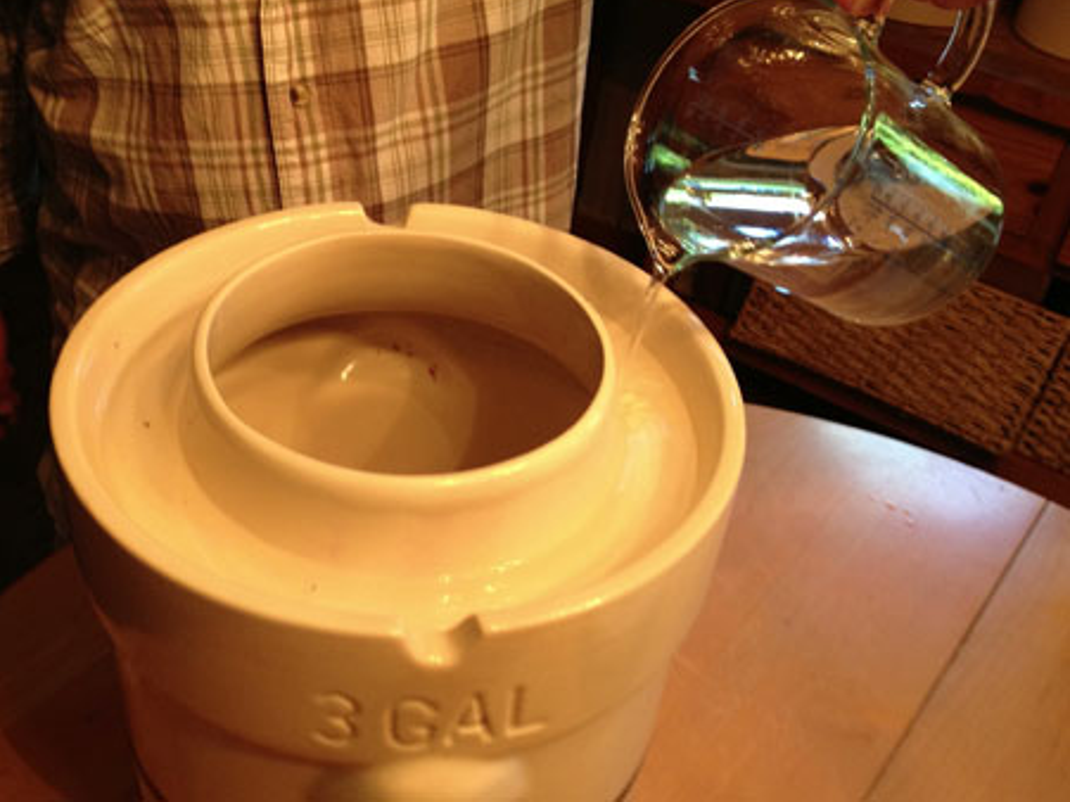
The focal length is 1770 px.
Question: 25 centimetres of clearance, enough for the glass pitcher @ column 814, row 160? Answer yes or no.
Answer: yes

